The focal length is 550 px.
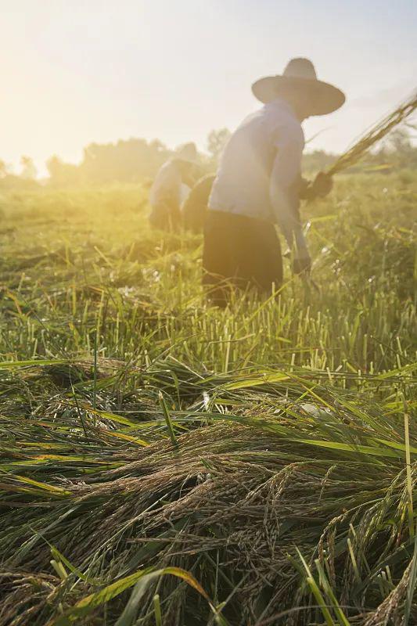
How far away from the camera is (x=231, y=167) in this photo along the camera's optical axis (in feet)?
11.1

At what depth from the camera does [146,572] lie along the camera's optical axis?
0.72 m

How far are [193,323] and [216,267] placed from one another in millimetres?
1442

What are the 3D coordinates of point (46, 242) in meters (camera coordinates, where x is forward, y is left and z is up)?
(5.60, 1.65, 0.71)

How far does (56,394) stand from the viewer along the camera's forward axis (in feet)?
4.14

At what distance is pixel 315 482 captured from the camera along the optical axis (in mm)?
896

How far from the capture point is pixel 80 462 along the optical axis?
3.33ft

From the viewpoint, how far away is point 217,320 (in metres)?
2.28

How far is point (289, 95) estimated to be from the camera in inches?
135

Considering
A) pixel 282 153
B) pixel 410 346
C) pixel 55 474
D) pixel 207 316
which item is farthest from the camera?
pixel 282 153

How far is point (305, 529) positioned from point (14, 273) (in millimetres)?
3669

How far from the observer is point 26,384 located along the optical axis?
4.36ft

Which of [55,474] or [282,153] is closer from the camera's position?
[55,474]

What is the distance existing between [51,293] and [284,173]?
4.94 feet

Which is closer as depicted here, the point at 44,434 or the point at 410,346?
the point at 44,434

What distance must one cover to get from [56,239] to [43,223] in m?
2.43

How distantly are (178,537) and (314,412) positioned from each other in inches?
16.2

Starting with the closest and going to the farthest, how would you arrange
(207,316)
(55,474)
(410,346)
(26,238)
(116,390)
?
(55,474) → (116,390) → (410,346) → (207,316) → (26,238)

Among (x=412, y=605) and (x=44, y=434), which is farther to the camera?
(x=44, y=434)

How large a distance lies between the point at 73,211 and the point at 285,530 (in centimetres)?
942

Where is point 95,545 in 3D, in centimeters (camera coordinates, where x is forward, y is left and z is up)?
(83, 17, -35)

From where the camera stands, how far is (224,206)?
11.3 feet

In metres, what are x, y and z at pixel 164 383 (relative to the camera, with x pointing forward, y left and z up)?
(1.46, 0.12, -0.19)
